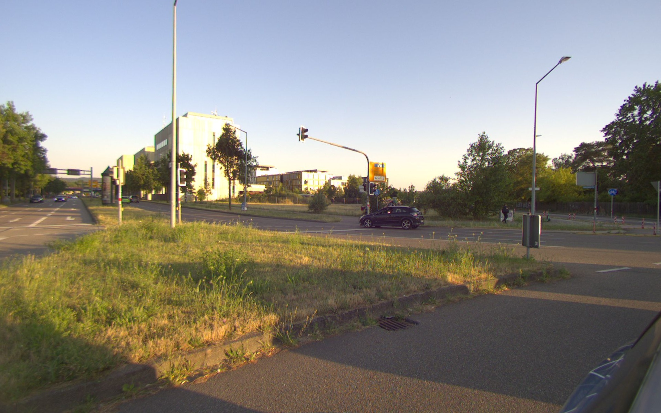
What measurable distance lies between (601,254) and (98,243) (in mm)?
14714

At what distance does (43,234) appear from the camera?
1445 cm

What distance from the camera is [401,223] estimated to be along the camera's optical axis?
21.2 m

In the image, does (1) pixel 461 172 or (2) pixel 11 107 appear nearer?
(1) pixel 461 172

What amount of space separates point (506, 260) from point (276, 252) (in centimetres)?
530

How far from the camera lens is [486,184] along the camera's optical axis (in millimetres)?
30115

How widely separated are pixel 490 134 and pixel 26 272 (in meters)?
33.2

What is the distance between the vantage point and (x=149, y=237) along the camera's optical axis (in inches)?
439

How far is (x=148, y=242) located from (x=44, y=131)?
5409cm

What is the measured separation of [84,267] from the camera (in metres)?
6.28

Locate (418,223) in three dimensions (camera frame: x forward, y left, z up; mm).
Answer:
(20664, -5590, -1191)

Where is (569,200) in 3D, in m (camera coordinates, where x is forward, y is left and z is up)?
(64.00, -45.58, 0.39)

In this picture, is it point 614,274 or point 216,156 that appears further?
point 216,156

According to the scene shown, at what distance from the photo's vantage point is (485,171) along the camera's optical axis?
3142 cm

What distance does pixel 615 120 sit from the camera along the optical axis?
56330mm

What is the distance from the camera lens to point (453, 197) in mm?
31893

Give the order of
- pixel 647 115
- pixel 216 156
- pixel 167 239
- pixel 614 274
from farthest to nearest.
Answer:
pixel 647 115 → pixel 216 156 → pixel 167 239 → pixel 614 274

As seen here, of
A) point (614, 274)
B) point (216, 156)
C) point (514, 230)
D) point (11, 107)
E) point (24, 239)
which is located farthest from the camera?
point (11, 107)

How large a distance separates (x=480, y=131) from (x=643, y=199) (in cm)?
4106

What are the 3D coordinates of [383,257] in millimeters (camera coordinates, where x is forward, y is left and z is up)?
(7781, -1309, -1203)

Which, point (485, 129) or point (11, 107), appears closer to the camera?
point (485, 129)

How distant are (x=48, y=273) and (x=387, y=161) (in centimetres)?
2343

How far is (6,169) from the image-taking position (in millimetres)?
49347
